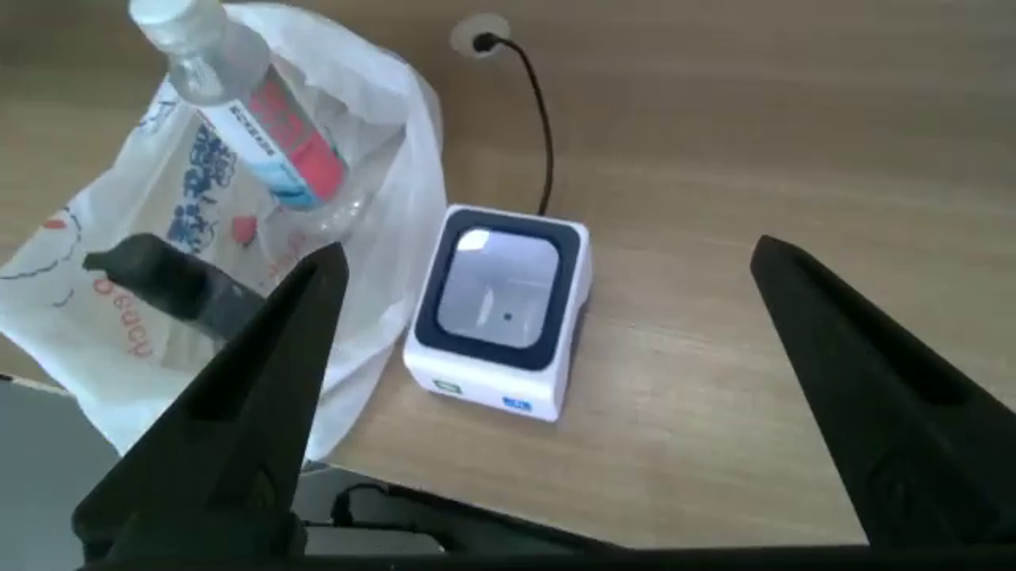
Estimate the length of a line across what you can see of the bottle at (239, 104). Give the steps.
True size ≈ 5.0 cm
Edge pixels: (210, 124), (282, 77)
Apparent size = √((282 - 210)² + (124 - 77)²) = 86 px
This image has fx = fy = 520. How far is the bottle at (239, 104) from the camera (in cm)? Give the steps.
Distance = focal length × true size / apparent size = 520 × 5.0 / 86 = 30.2 cm
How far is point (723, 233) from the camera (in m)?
0.380
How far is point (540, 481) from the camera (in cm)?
31.7
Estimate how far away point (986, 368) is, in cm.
31.4
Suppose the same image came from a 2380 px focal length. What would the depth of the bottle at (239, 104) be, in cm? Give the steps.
Distance = focal length × true size / apparent size = 2380 × 5.0 / 86 = 138.4 cm
